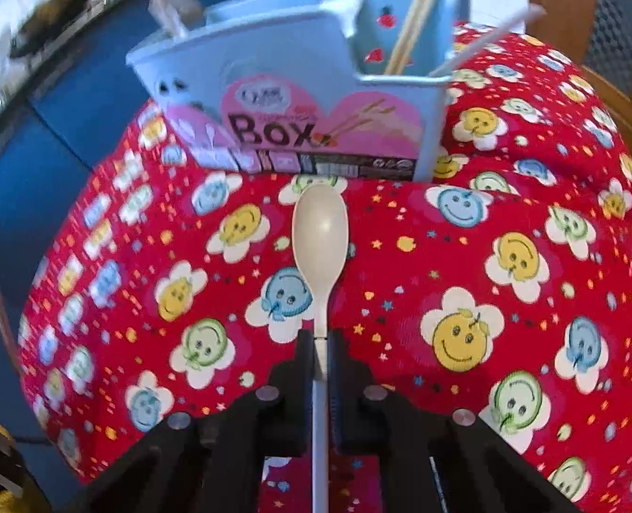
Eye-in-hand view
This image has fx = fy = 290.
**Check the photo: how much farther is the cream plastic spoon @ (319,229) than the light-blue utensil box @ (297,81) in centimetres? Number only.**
3.2

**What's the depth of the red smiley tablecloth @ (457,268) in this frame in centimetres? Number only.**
12.9

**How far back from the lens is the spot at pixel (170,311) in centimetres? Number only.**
15.8

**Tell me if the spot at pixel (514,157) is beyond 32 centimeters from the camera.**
No

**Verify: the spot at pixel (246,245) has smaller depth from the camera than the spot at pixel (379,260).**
No

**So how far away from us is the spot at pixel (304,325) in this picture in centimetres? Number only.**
13.5

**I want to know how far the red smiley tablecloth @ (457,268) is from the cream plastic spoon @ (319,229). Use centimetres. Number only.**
7.4

